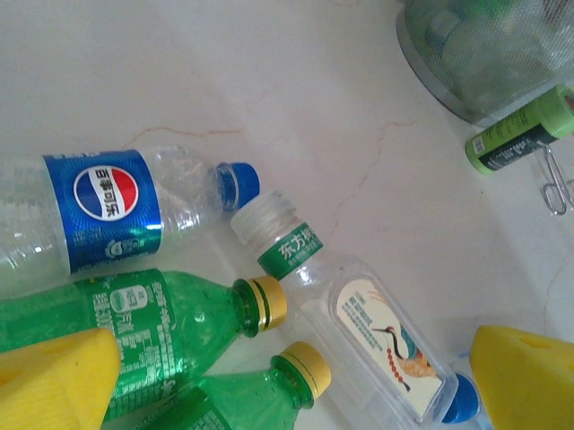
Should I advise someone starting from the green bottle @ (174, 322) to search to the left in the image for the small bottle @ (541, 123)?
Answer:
no
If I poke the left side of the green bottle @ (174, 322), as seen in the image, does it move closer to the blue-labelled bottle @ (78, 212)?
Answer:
no
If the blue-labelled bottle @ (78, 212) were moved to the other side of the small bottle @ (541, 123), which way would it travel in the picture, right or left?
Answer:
right
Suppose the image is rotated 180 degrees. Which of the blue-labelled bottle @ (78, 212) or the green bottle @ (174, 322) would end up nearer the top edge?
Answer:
the green bottle
